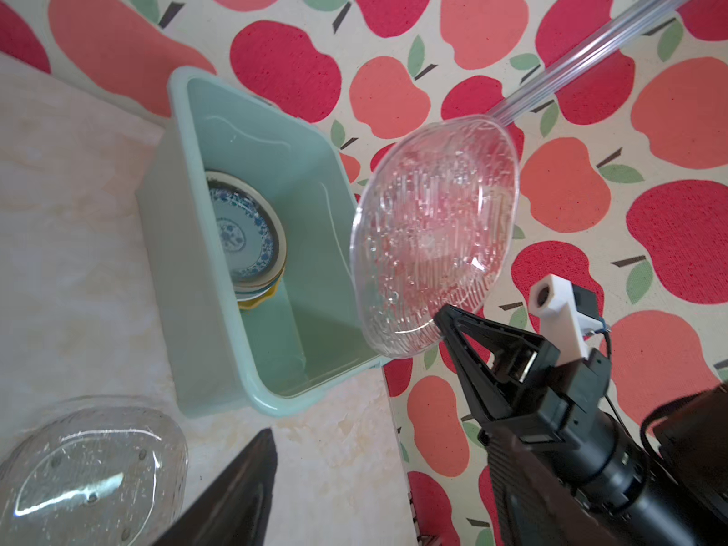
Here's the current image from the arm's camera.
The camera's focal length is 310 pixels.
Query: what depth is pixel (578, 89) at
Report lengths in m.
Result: It's 0.570 meters away.
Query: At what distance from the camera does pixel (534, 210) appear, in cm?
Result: Its depth is about 59.3 centimeters.
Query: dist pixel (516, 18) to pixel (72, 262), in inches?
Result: The distance is about 28.5 inches.
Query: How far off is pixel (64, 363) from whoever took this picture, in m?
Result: The depth is 0.331 meters.
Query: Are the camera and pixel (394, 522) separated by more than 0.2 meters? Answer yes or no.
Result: yes
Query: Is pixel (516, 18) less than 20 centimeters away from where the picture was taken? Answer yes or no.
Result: no
